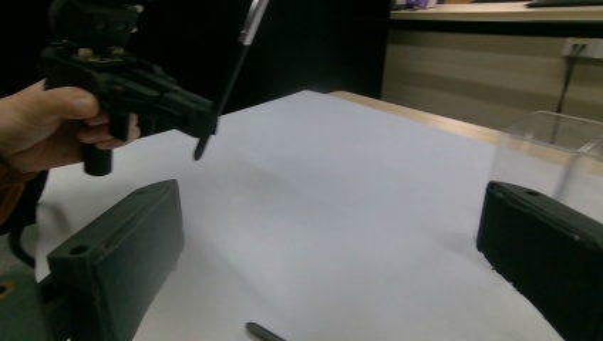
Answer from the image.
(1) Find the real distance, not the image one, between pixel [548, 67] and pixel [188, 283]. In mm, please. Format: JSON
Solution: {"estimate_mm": 1480}
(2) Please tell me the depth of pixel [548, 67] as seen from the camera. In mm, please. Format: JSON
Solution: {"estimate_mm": 1179}
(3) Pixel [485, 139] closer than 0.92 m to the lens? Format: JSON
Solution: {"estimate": true}
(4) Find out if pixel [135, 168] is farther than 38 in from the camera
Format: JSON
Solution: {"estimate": false}
